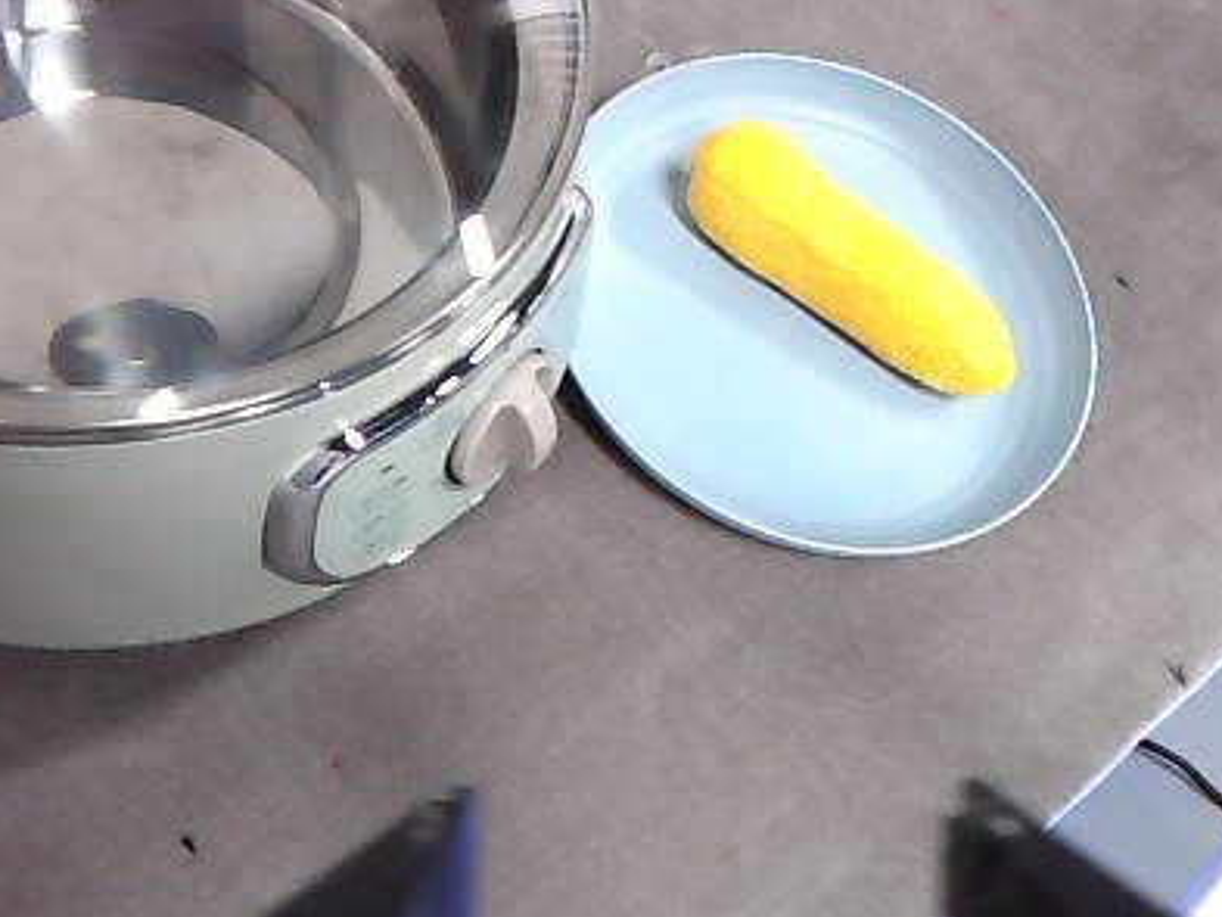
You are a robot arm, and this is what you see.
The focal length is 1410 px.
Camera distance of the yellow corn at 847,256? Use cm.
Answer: 48.1cm
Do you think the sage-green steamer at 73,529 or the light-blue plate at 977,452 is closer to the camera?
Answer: the sage-green steamer
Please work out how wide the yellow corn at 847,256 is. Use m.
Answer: 0.040m
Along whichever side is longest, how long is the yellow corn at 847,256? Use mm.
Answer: 135mm
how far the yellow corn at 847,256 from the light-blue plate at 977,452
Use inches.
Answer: 3.2in
